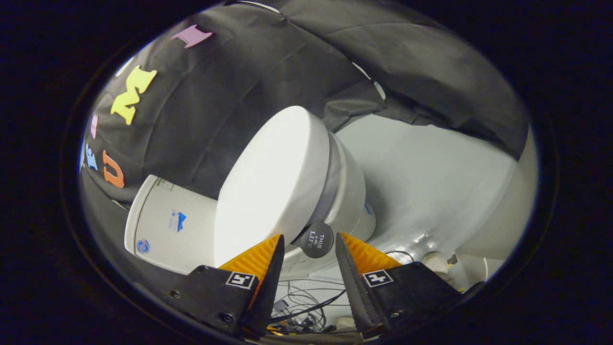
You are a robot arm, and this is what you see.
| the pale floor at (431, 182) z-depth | 42.2 centimetres |
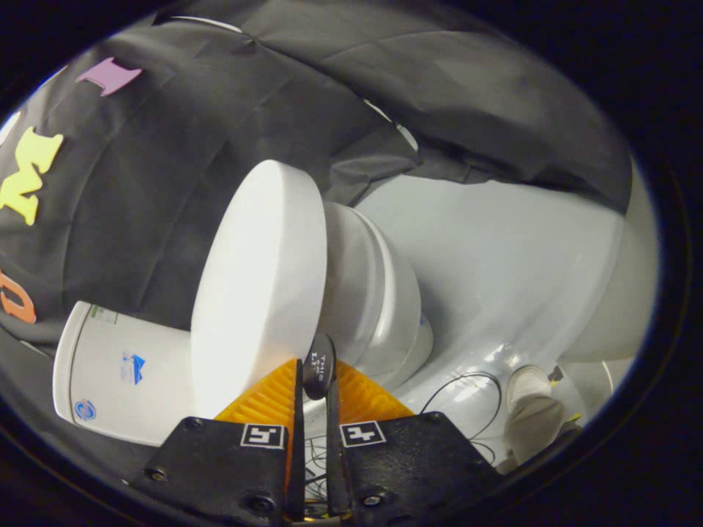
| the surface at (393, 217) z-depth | 81.7 centimetres |
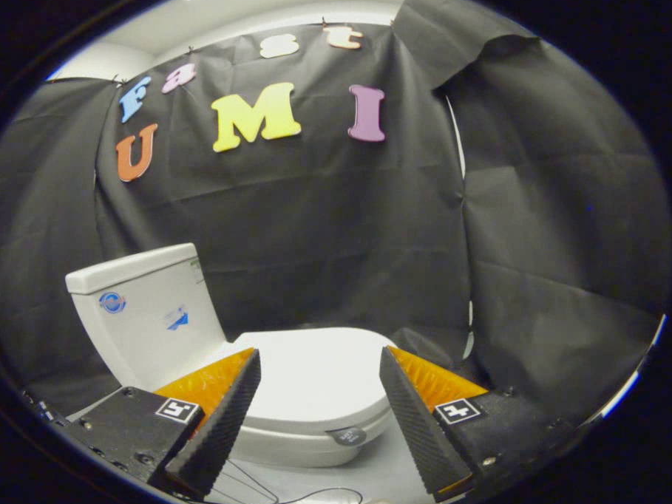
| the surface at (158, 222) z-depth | 91.2 centimetres |
